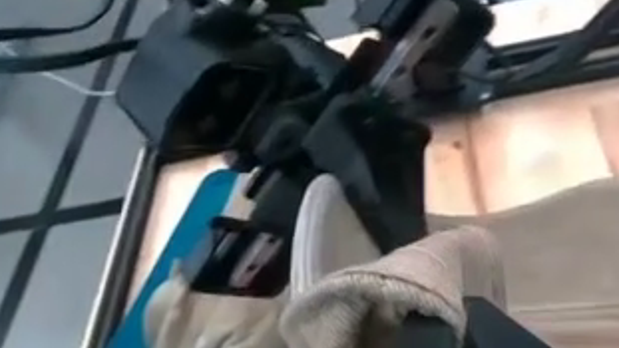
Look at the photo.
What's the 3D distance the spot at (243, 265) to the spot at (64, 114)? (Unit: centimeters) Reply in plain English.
A string stretched from the spot at (243, 265) to the spot at (64, 114) would measure 269.2 centimeters.
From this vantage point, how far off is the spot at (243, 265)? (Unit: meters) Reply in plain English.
From where the picture was taken, the spot at (243, 265) is about 0.324 meters away.
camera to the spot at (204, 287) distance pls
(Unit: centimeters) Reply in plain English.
The spot at (204, 287) has a depth from the camera of 32.0 centimeters.
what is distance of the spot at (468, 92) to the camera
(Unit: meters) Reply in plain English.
In camera coordinates, the spot at (468, 92) has a depth of 0.751 meters.
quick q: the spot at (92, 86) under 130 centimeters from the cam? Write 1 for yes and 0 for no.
0
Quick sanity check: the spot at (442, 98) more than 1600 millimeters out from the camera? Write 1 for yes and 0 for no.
0
